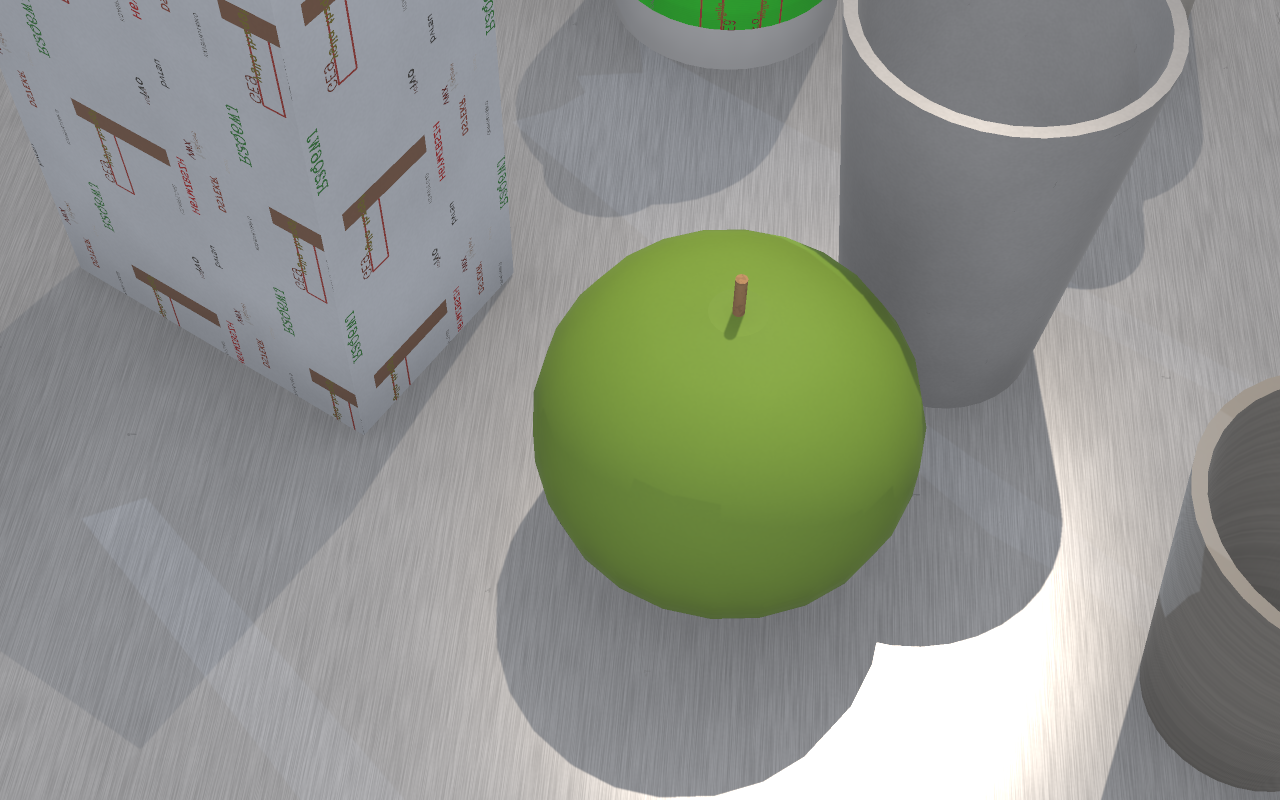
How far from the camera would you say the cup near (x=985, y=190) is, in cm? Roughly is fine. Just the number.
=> 34
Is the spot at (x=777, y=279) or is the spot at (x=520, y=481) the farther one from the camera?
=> spot at (x=520, y=481)
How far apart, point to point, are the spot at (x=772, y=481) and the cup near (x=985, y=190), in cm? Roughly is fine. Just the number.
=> 7
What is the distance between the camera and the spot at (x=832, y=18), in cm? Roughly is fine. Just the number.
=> 49
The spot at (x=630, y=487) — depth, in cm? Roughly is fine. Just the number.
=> 33
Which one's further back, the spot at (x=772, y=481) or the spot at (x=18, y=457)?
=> spot at (x=18, y=457)
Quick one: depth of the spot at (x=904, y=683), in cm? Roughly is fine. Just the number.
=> 37
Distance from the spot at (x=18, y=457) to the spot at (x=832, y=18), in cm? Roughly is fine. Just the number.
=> 26
